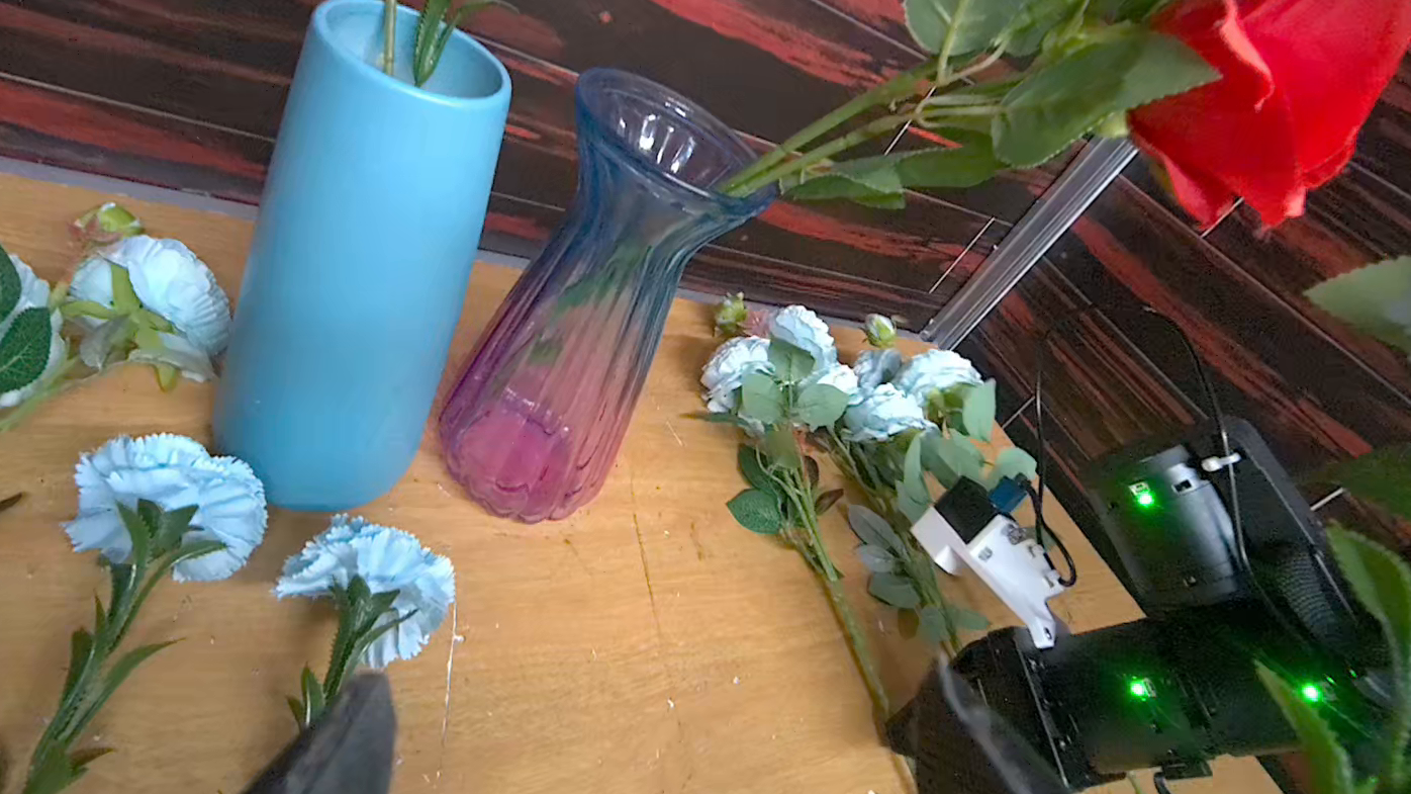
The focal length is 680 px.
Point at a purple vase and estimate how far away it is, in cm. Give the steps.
Pixel: (544, 395)
Endpoints: (517, 519), (691, 103)
Size in pixels = √((691 - 517)² + (519 - 103)²) = 451 px
Physical size ≈ 22.6 cm
Distance from the camera = focal length · physical size / size in pixels = 680 · 22.6 / 451 = 34.1 cm
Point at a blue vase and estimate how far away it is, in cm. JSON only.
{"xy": [388, 151], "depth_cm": 23.5}
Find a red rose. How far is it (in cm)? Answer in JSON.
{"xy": [1305, 33], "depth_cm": 16.1}
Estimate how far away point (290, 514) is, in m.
0.33
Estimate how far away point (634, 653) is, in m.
0.36
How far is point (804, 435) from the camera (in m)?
0.57
